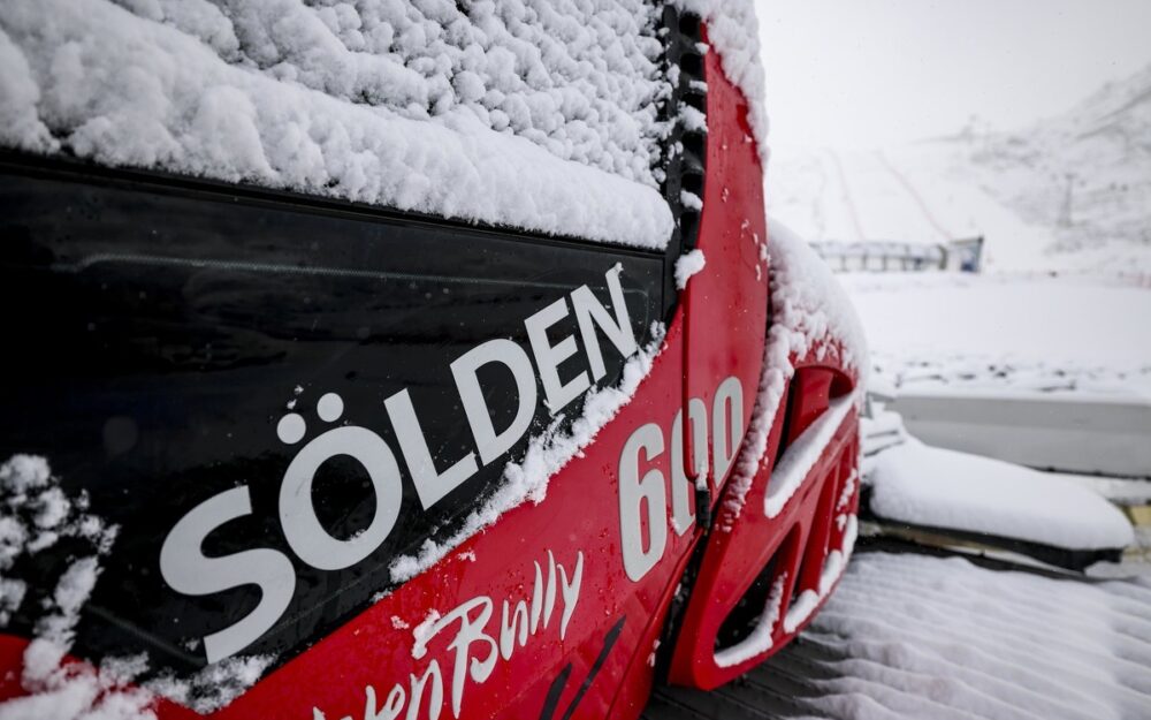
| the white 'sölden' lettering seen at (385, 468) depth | 900 mm |
